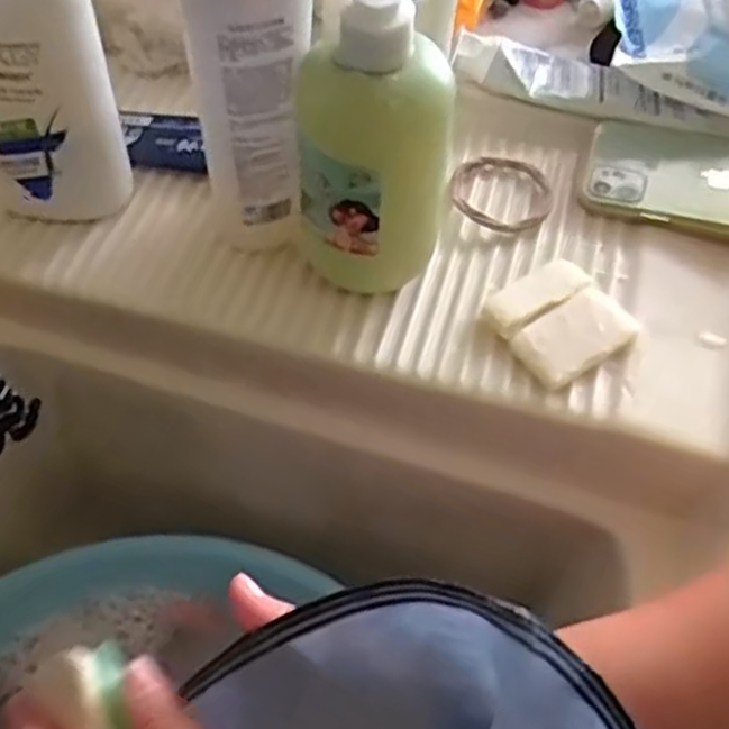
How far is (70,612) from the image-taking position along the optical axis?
50.5 centimetres

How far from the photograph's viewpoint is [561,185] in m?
0.494

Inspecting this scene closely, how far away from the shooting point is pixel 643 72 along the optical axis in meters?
0.511

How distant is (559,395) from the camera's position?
0.418m

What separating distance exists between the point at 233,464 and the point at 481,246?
0.187 meters

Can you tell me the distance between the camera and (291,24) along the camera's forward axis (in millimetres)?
363

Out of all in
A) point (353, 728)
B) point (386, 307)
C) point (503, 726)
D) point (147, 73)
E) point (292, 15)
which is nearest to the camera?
point (503, 726)

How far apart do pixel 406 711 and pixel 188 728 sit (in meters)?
0.084

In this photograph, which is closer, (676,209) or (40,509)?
(676,209)

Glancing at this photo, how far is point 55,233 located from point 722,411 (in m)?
0.356

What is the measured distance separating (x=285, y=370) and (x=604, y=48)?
292 millimetres

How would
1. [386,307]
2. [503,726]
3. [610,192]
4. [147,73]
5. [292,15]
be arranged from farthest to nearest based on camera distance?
1. [147,73]
2. [610,192]
3. [386,307]
4. [292,15]
5. [503,726]

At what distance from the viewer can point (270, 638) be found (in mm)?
329

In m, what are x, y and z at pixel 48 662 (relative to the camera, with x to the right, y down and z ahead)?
(-0.173, 0.163, 0.482)

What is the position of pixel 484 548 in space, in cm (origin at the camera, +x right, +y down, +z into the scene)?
(6.6, 10.1, 48.6)

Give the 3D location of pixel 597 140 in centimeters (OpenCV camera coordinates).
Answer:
(14.6, -14.0, 54.5)

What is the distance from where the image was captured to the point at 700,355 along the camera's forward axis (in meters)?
0.440

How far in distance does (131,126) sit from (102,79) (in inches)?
3.84

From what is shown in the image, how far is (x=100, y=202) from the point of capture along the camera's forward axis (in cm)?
46.9

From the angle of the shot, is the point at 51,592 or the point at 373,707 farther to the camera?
the point at 51,592

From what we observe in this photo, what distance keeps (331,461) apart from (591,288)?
164 mm

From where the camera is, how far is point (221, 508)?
0.548 metres

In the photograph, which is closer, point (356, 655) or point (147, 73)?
point (356, 655)
